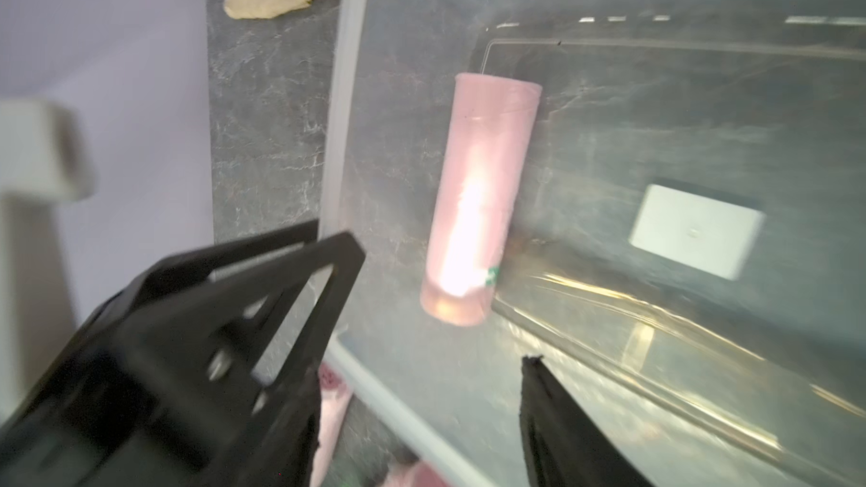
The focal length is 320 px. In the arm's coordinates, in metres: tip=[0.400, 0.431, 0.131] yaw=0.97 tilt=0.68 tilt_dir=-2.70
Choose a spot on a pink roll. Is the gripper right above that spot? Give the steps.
Pink roll: pixel (496, 103)
Where the gripper would land: (532, 266)
Offset right in the picture ≈ -0.007 m
Offset up in the picture ≈ 0.083 m
Picture right, in the arm's axes = (cos(yaw), sin(yaw)) = (cos(0.97), sin(0.97)) = (0.565, 0.825)
Picture up, in the arm's axes = (-sin(yaw), cos(yaw)) = (-0.825, 0.565)
Move = offset right * picture right + offset up * picture up = -0.007 * (0.565, 0.825) + 0.083 * (-0.825, 0.565) = (-0.072, 0.041) m
Target = tip + move = (0.400, 0.431) + (-0.072, 0.041) = (0.328, 0.472) m
Length of the move = sqrt((-0.072)^2 + 0.041^2) = 0.083 m
Lined up (within 0.02 m)? 0.083 >= 0.02, so no
